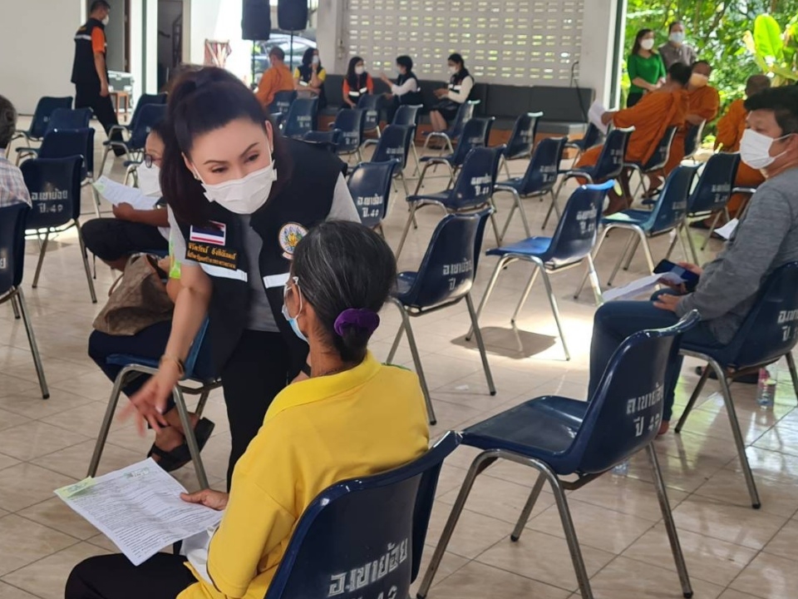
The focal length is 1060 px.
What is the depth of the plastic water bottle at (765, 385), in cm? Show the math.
Edges: (768, 368), (764, 407)
Physical size ≈ 17.0 cm
Size in the image = √((768 - 764)² + (407 - 368)²) = 39 px
Depth = focal length × physical size / size in the image = 1060 × 17.0 / 39 = 462.1 cm
